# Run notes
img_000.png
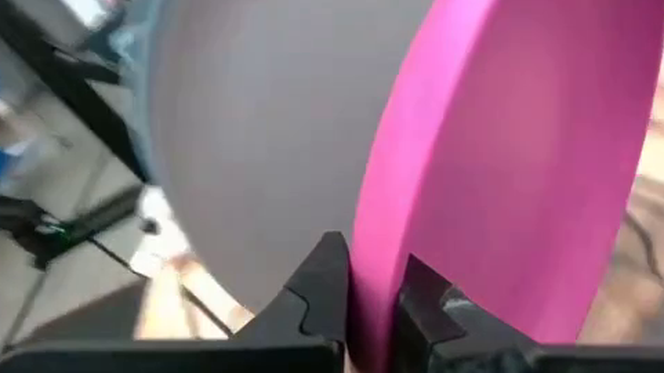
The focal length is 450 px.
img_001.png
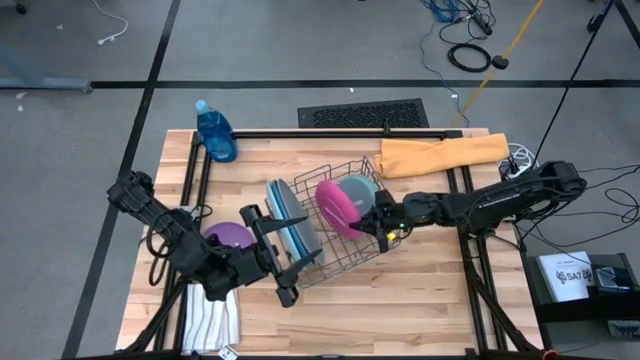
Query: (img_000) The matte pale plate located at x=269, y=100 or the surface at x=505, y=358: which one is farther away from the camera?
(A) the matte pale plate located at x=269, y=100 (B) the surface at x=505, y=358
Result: A
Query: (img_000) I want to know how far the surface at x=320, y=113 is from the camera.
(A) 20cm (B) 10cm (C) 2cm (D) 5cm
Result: A
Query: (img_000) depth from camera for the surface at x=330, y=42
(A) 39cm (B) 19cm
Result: B
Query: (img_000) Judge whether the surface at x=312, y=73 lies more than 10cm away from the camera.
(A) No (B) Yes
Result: B
